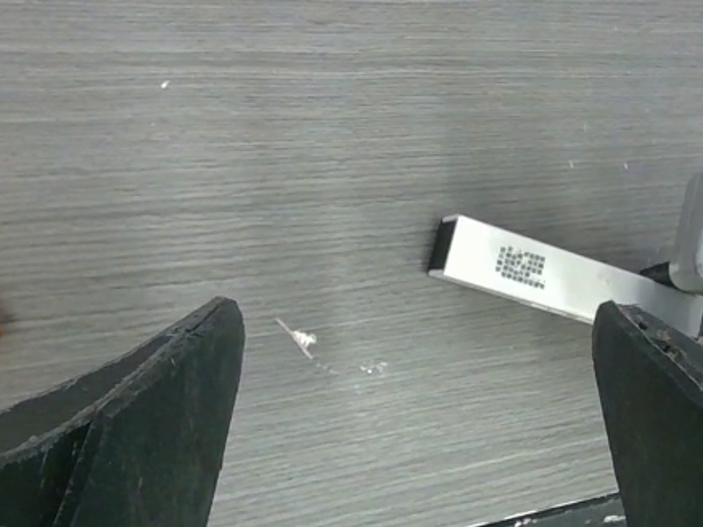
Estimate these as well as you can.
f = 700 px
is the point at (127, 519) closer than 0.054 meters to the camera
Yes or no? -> No.
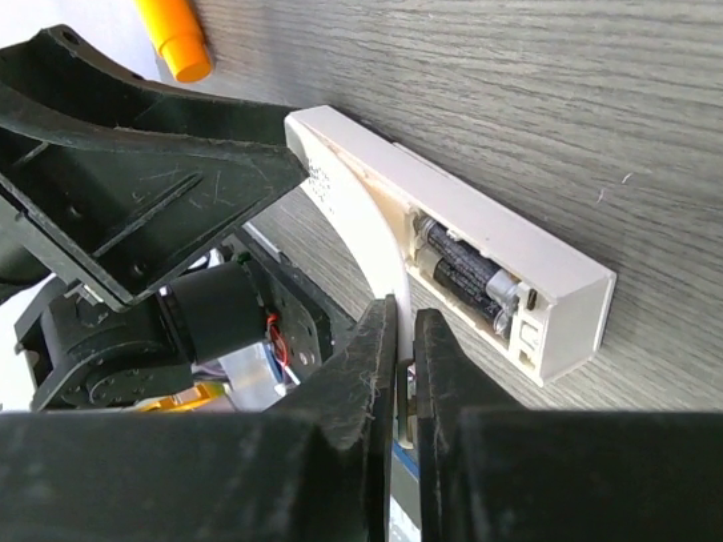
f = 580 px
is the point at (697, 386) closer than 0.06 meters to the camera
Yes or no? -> No.
